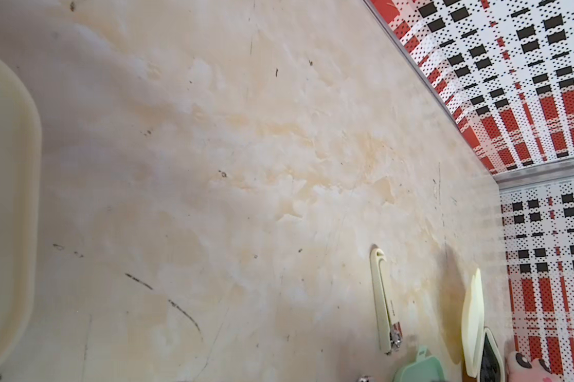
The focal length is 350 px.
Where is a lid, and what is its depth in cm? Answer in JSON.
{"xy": [470, 304], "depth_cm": 39.9}
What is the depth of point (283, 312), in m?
0.227
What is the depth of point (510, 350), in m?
0.664
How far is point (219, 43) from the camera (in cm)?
22.1
